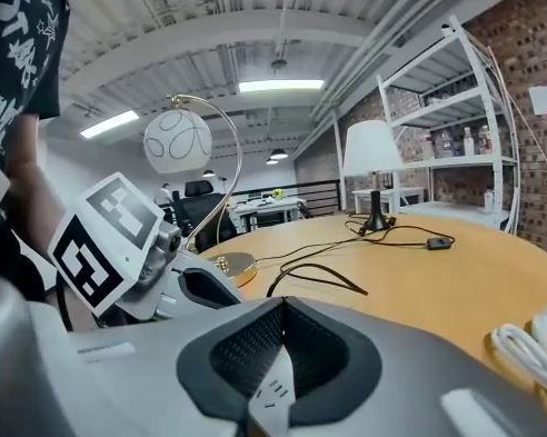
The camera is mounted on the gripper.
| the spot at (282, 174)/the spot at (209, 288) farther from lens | The spot at (282, 174) |
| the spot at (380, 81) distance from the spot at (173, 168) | 179.1 centimeters |
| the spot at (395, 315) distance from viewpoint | 16.3 centimeters |
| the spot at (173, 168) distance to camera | 26.4 centimeters |
